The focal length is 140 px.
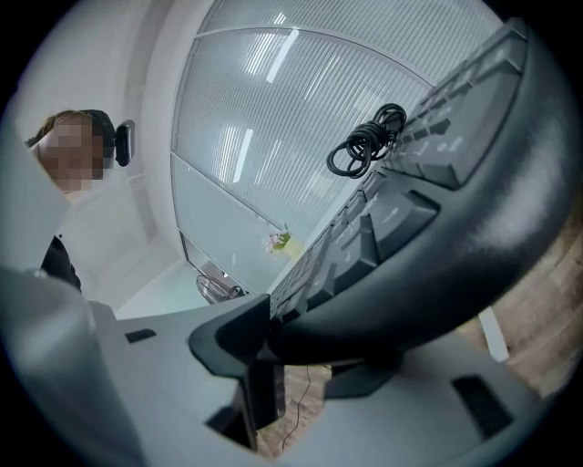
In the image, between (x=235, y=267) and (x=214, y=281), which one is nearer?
(x=214, y=281)

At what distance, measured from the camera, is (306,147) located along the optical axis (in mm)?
611

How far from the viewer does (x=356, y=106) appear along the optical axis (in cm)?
43.6

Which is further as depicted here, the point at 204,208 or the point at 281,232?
the point at 204,208

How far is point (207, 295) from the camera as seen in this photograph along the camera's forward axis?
119.6cm

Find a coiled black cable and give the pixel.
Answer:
[367, 141]

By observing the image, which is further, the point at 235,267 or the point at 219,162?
the point at 235,267

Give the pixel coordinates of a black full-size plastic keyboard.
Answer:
[437, 246]

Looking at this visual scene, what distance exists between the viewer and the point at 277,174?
740 millimetres

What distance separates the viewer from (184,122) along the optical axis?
810mm

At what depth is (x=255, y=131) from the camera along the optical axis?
66.1 centimetres

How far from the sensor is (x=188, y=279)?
1.987 meters

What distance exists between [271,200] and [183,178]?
1.027 meters

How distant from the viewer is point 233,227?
1093mm

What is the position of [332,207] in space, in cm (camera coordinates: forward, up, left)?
(63.5, 10.5, -17.4)

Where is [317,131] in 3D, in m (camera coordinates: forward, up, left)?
(0.556, 0.451, -0.103)

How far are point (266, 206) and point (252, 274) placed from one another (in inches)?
31.14

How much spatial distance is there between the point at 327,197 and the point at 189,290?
2.593 m

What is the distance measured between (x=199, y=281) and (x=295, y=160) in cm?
135.6
